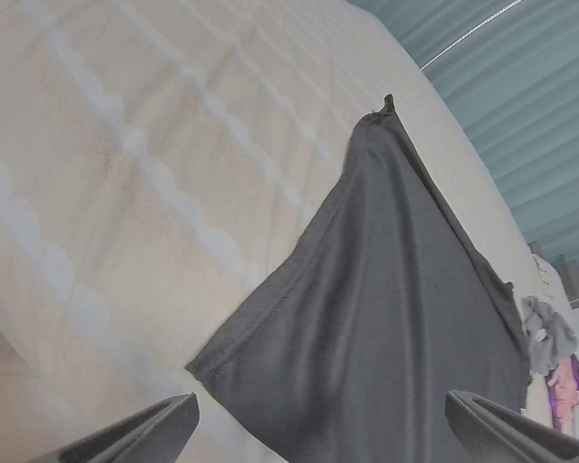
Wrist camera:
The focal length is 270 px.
(1) What's the distance between the spot at pixel x=430, y=258 and the spot at pixel x=95, y=393? Use metres.
Solution: Estimated: 0.331 m.
(2) The spot at pixel x=268, y=231 vs the spot at pixel x=95, y=393: how much deeper into the scene is the first? Use metres.
Solution: 0.090 m.
(3) What's the additional depth of the spot at pixel x=383, y=77 compared with the spot at pixel x=407, y=418? Use metres.
Solution: 0.361 m farther.
(4) I want to know how far the spot at pixel x=268, y=265 is from the camera. Use metres.
Solution: Estimated at 0.172 m.
(5) camera to the spot at pixel x=319, y=170 distance pls
Use metres.
Solution: The camera is 0.243 m from the spot at pixel x=319, y=170.
(6) how far away is the spot at pixel x=430, y=258 from the camera in this shot
Use metres.
Solution: The depth is 0.298 m.
